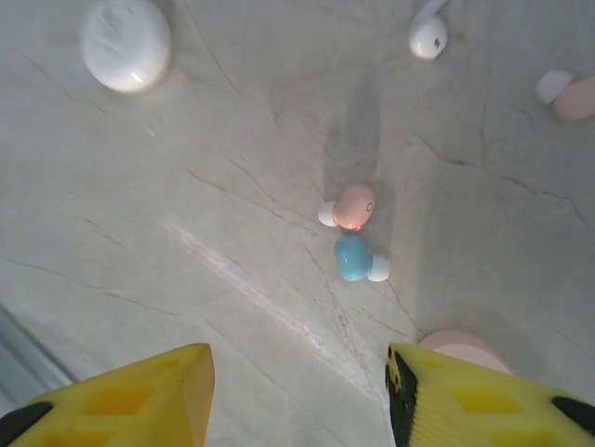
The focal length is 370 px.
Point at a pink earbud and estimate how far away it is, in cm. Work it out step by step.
Location: (348, 213)
Opposite edges: (343, 227), (350, 185)
Apparent size = √((350 - 343)² + (227 - 185)²) = 43 px
Real size ≈ 2.0 cm
Depth = focal length × real size / apparent size = 370 × 2.0 / 43 = 17.2 cm
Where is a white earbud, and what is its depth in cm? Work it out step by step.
Location: (429, 33)
Opposite edges: (410, 30), (446, 30)
Apparent size = 446 - 410 = 36 px
Real size ≈ 1.5 cm
Depth = focal length × real size / apparent size = 370 × 1.5 / 36 = 15.4 cm
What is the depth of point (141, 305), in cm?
21.4
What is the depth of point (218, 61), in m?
0.190
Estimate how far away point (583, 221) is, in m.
0.149
